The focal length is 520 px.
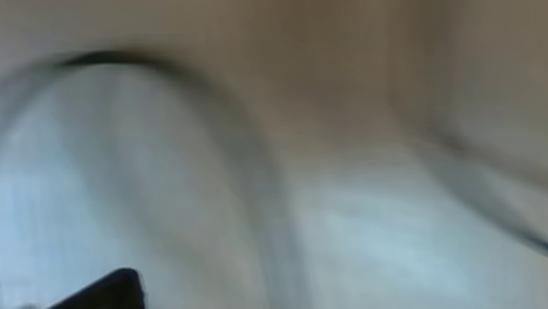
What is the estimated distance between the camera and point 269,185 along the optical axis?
227 mm

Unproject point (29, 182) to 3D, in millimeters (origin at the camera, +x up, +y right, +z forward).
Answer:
(-11, -98, 233)

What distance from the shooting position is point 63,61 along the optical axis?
0.736ft

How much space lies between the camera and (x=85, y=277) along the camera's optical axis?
0.24 m

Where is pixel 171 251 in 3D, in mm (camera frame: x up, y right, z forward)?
(-41, -42, 234)

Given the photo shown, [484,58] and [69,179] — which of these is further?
[69,179]

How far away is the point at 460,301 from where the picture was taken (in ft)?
0.75

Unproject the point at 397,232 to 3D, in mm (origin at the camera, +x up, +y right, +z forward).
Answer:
(-34, 55, 226)

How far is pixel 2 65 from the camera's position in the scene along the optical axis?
226 mm

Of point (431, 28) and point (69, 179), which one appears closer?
point (431, 28)

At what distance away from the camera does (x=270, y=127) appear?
223 mm

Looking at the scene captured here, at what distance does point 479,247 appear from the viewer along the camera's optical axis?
22.5 centimetres

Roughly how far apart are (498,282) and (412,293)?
0.132ft

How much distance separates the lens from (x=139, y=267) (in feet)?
0.78

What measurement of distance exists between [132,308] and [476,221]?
0.17 meters

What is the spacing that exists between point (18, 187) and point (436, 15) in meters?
0.19

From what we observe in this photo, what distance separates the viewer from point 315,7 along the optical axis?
213 mm

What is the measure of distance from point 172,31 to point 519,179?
16.1 centimetres

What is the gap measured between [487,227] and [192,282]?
13.1 cm

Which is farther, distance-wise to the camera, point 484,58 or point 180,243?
point 180,243

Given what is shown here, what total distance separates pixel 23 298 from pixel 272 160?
0.389 feet
